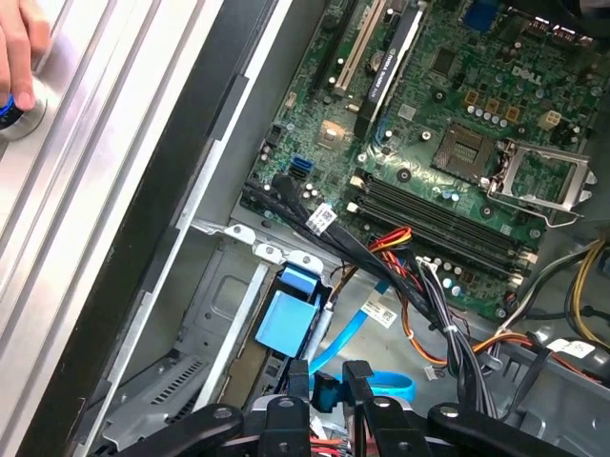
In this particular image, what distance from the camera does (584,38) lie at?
312 mm

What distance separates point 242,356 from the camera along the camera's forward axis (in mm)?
185

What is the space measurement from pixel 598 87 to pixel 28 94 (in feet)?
1.59

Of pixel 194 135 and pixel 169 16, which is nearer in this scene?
pixel 194 135

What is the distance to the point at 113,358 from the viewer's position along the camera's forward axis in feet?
0.56

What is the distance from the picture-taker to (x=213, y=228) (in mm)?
203

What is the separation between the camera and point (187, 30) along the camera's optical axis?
1.161ft

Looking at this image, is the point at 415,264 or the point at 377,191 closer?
the point at 415,264

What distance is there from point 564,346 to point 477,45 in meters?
0.25

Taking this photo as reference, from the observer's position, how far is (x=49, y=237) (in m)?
0.35

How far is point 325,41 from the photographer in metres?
0.33

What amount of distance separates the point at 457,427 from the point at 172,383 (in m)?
0.21

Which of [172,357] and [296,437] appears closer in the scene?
[296,437]

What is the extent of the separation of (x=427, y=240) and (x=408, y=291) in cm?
6.0

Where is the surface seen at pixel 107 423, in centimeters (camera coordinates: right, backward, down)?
(-10.1, -19.4, 9.9)

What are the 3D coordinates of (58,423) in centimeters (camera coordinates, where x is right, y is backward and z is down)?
(-10.8, -16.5, 8.4)

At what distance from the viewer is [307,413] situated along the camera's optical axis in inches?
4.32
